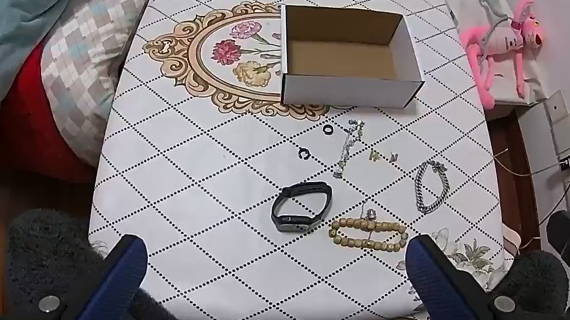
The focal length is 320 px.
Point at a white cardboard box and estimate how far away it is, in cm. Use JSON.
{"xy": [349, 56], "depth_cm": 45.6}
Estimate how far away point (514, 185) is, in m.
0.846
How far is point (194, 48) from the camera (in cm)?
45.9
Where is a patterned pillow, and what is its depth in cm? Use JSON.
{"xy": [98, 19], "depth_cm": 45.0}
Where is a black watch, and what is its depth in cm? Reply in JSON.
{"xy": [287, 223], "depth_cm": 35.4}
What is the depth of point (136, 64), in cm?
44.8
